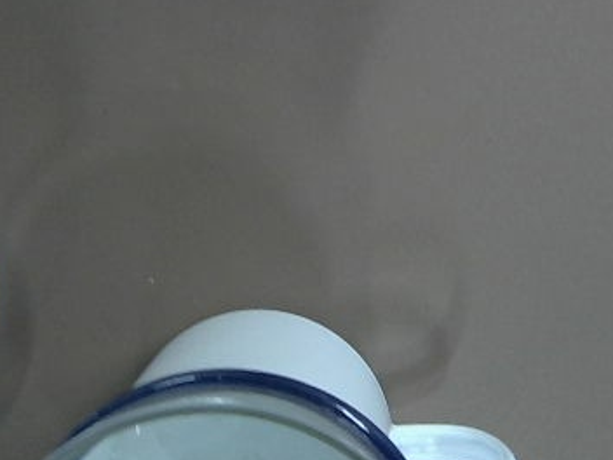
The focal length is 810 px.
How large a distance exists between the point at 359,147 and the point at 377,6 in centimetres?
5.2

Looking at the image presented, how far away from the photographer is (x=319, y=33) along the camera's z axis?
0.292 meters

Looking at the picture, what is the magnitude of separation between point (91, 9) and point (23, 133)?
53mm

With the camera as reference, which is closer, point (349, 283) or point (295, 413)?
point (295, 413)

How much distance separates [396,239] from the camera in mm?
302

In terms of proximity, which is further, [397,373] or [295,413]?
[397,373]

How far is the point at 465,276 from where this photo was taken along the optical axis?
0.992 ft

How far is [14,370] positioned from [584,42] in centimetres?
24.6

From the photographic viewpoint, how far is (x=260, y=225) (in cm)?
30.3

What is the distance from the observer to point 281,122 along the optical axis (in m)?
0.297

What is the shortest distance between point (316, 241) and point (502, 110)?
0.276 ft

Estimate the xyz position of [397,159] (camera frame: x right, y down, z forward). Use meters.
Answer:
(0.034, -0.026, 0.297)

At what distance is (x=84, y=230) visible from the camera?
12.04 inches

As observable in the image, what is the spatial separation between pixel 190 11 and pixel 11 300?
5.05 inches

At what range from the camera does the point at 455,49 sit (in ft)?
0.955

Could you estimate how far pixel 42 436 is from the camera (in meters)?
0.317

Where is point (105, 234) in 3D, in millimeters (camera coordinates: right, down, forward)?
(-75, 1, 306)

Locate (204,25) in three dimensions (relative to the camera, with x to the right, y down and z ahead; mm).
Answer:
(-38, -75, 294)

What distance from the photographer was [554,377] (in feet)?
1.005

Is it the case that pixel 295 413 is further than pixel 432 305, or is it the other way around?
pixel 432 305

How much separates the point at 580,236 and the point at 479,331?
5.2cm
